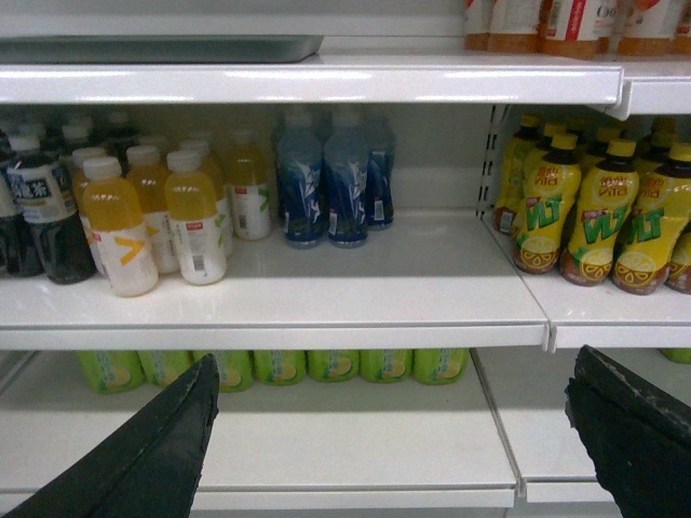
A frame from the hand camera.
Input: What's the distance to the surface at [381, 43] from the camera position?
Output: Close to 69.4 centimeters.
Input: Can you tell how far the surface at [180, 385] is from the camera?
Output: It's 8.6 centimeters away.
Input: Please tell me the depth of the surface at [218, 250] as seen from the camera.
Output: The surface at [218, 250] sits about 60.7 centimeters away.
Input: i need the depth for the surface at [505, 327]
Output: Around 54.7 centimeters.
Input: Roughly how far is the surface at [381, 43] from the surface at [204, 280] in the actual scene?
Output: roughly 46.6 centimeters
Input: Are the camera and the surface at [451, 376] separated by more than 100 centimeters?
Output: No
